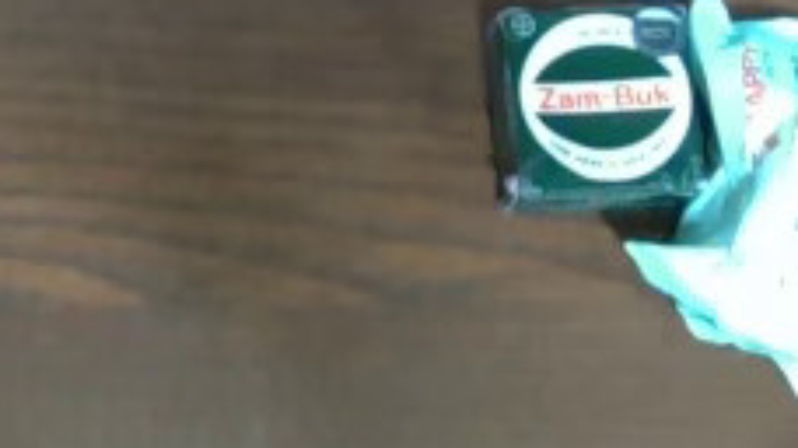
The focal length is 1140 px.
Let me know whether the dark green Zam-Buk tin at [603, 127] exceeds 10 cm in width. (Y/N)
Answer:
N.
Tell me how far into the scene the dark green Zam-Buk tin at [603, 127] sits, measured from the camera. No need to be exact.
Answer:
36 cm.
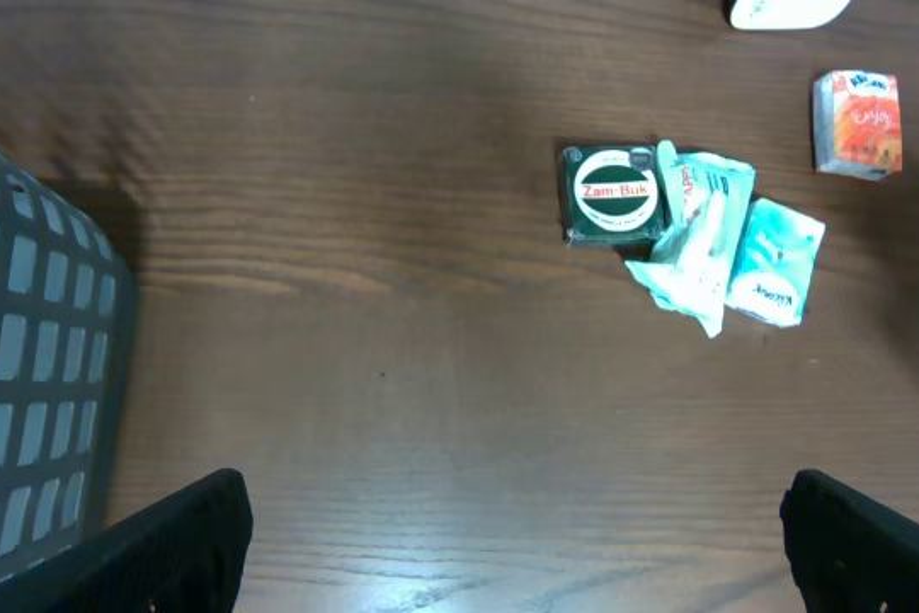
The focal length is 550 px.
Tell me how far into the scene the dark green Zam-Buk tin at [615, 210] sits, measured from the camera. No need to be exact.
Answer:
36 cm.
